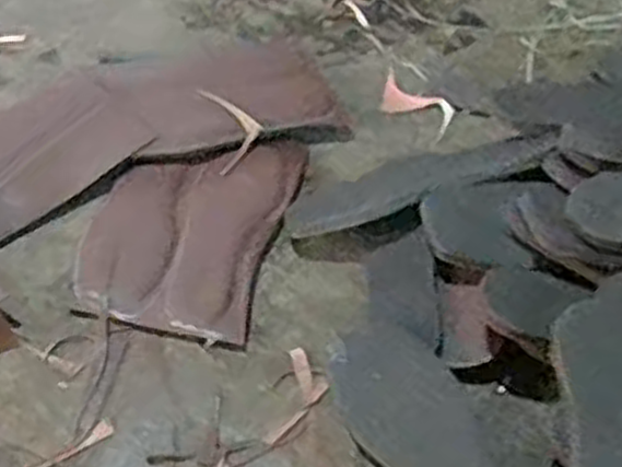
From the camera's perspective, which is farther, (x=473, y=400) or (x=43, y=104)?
(x=43, y=104)

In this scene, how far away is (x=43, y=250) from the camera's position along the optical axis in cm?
83.3

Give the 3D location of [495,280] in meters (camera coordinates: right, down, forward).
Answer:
(0.159, 0.043, 0.797)

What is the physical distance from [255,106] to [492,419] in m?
0.434

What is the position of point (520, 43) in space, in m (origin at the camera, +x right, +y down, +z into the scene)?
(0.249, -0.230, 1.134)

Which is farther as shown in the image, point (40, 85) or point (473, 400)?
point (40, 85)

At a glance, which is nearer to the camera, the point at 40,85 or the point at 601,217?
the point at 601,217

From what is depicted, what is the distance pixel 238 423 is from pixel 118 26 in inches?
22.90

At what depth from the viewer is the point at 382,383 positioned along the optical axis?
0.764 meters

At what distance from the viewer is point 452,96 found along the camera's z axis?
3.454ft

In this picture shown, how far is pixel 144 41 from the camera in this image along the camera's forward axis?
1078mm

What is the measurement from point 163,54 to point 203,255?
0.327m

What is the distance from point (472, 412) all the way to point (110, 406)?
12.30 inches

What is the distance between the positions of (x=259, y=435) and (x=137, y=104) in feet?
1.332

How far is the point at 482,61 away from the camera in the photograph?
1.107 metres

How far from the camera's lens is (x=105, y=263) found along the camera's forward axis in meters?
0.824

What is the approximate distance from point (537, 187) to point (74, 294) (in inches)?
17.05

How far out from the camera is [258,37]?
1.105 meters

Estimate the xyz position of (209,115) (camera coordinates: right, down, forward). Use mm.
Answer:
(-114, -130, 957)

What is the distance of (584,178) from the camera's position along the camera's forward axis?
792 millimetres

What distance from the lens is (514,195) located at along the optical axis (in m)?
0.816
